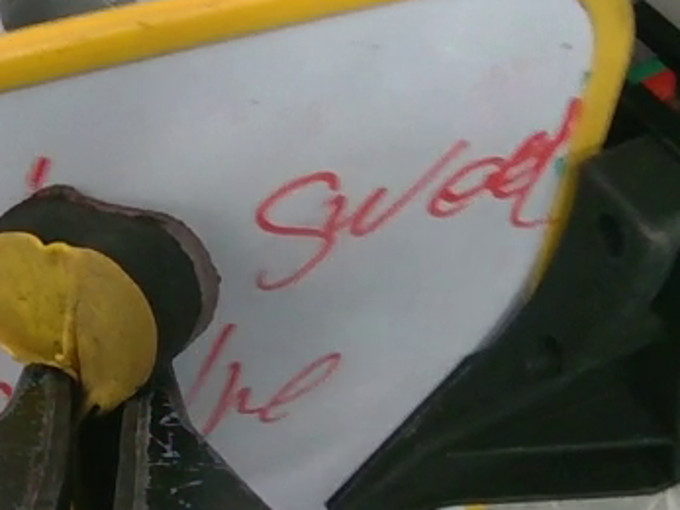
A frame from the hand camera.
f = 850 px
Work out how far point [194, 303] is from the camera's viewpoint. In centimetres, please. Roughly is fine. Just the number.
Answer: 12
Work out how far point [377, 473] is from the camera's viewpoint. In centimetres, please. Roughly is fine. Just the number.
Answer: 21
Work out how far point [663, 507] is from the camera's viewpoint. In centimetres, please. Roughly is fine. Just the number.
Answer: 45
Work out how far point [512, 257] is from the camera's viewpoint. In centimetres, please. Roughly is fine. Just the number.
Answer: 17
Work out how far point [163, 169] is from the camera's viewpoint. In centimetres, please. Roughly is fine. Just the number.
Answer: 12
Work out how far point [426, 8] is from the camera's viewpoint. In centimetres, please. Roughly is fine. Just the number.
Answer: 12
